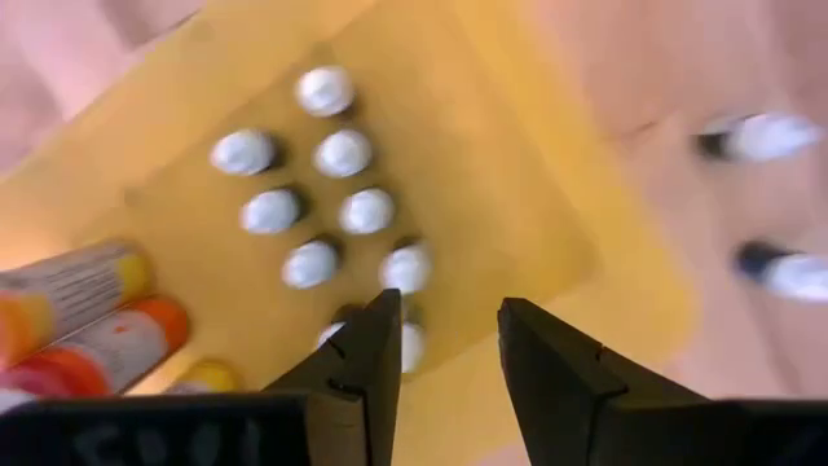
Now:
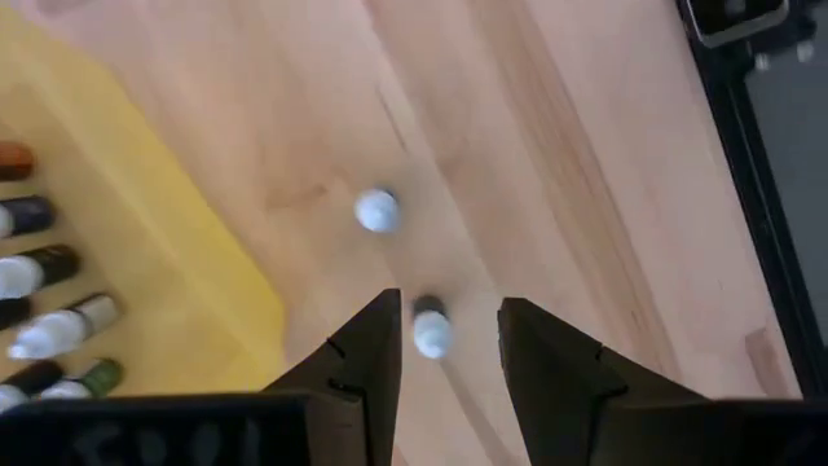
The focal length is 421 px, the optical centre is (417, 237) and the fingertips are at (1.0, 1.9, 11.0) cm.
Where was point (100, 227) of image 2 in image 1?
[416, 167]
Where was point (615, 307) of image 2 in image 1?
out of view
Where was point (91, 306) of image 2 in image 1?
[401, 248]
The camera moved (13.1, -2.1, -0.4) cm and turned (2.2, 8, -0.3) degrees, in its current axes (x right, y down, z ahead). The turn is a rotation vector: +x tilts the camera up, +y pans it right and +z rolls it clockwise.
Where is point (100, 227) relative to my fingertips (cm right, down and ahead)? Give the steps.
Same point in image 1: (416, 167)
Lens distortion: small
Corrected for the turn = (416, 167) rotated by (-2.2, -8, 0.3) degrees = (357, 183)
Disparity in x = 357 - 100 = 257 px
Pixels from centre = 357 - 417 = -60 px
Depth = (focal length * move right - pixels from centre * move ahead) / disparity = (421 * 13.1 - (-60) * (-0.4)) / 257 = (5515.1 - 24) / 257 = 5491.1 / 257 = 21.4 cm
Right of the camera ~ -16.4 cm
Down from the camera ~ -0.5 cm
Offset = (right, down, depth) - fingertips = (-16.4, -0.5, 21.4) - (1.0, 1.9, 11.0) = (-17.4, -2.4, 10.4) cm
Between the fingers? no
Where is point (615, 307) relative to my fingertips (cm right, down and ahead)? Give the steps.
Same point in image 1: out of view, so can't triangulate
Estimated depth ~ 23.5 cm
Right of the camera = (x - centre x) * depth / focal length = (615 - 417) * 23.5 / 421 = 11.1 cm
Down from the camera = (y - centre y) * depth / focal length = (307 - 237) * 23.5 / 421 = 3.9 cm
Offset = (right, down, depth) - fingertips = (11.1, 3.9, 23.5) - (1.0, 1.9, 11.0) = (10.1, 2.0, 12.5) cm
Between the fingers? no
